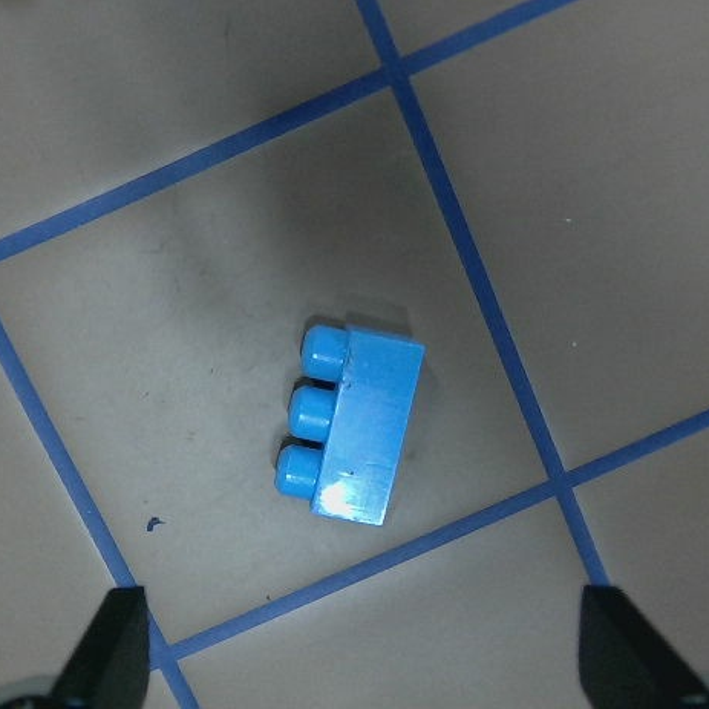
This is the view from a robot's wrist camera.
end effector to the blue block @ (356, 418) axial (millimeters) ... 190
